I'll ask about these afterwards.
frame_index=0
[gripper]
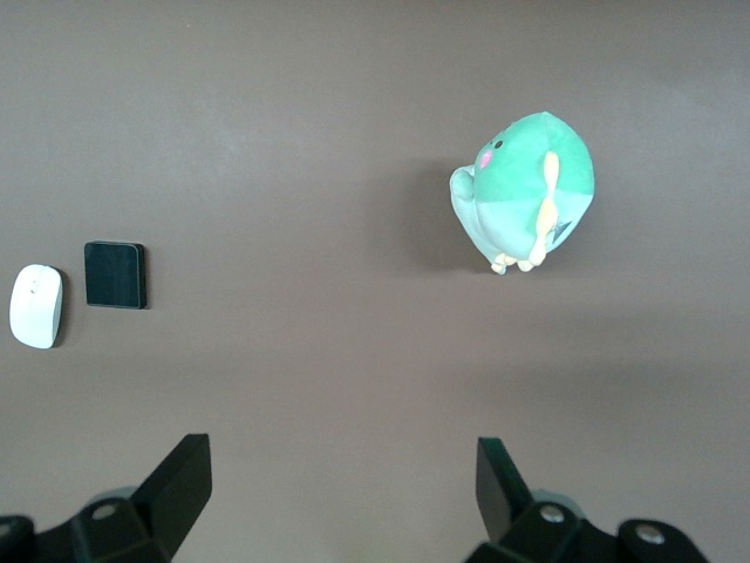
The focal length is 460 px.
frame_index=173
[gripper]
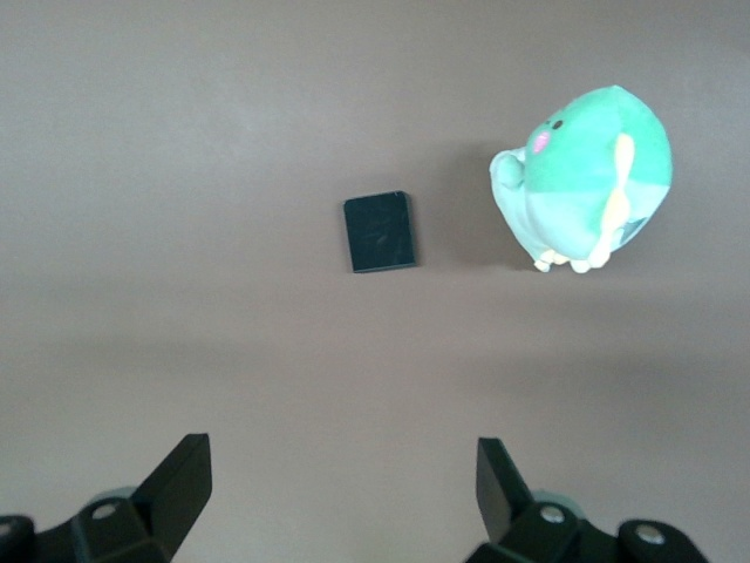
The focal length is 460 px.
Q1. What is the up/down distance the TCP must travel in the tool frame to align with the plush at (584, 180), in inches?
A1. Offset is 4.5 in up.

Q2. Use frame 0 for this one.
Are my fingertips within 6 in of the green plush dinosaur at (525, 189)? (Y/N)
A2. N

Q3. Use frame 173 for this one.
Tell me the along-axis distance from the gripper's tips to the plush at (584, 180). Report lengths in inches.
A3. Approx. 6.7 in.

